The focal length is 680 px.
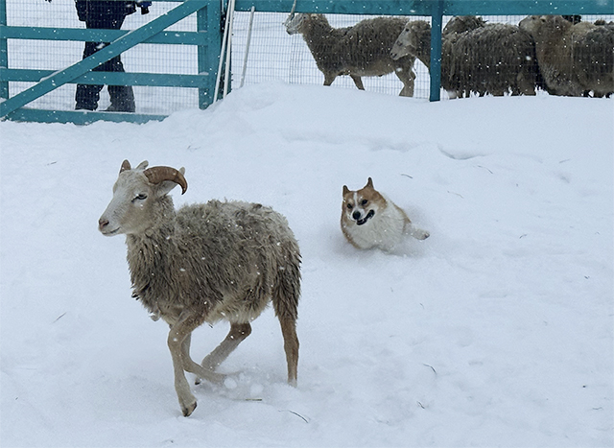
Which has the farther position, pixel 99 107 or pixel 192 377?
pixel 99 107

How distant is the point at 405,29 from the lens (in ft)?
33.4

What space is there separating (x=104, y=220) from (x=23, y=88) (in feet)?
24.0

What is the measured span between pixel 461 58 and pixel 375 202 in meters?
3.64

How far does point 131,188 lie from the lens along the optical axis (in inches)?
162

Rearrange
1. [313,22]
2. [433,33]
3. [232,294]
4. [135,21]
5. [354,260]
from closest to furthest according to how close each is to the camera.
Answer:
[232,294] → [354,260] → [433,33] → [313,22] → [135,21]

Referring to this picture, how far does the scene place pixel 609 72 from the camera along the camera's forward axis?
8.77 meters

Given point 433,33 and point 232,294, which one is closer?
point 232,294

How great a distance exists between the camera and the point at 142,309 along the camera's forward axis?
18.0 ft

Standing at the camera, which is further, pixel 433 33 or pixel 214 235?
pixel 433 33

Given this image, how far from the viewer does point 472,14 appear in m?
8.76

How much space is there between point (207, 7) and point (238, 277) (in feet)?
19.9

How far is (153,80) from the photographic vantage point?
9.45 m

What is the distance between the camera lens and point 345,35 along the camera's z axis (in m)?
11.2

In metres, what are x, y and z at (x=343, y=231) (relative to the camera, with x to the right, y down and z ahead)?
(0.36, 0.08, 6.73)

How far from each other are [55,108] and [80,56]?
4.88 ft

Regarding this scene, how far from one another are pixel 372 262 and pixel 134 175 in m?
2.82

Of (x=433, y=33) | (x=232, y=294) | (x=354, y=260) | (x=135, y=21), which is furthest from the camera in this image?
(x=135, y=21)

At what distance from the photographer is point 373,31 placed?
35.8 ft

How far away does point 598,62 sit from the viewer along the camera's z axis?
346 inches

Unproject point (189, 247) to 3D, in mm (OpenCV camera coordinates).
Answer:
(-733, 144, 4262)

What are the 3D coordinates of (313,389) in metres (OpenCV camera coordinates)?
(0.04, 1.07, 4.44)

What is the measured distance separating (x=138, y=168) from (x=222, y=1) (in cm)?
560
